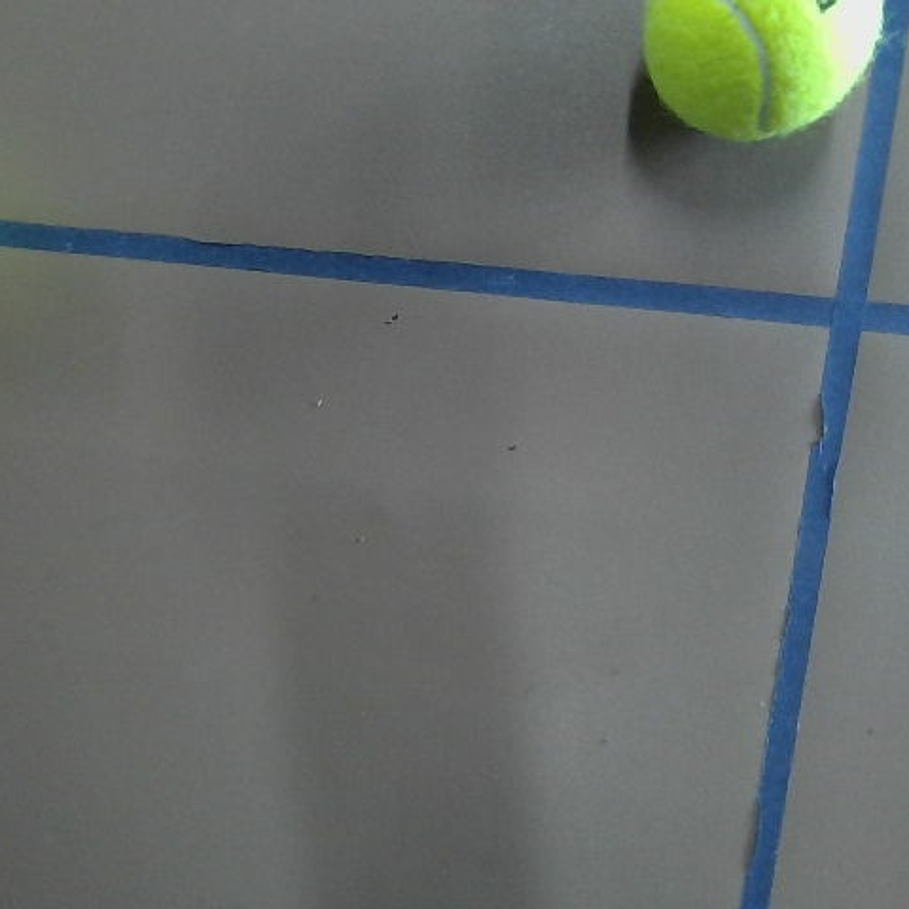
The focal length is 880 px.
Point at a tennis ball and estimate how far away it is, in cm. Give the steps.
Pixel: (747, 71)
Edges: (648, 70), (864, 70)
Size in the image = 864 - 648 = 216 px
True size ≈ 6.1 cm
Depth = focal length × true size / size in the image = 880 × 6.1 / 216 = 24.9 cm
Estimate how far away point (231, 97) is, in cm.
32.6
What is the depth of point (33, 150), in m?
0.34
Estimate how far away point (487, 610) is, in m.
0.33
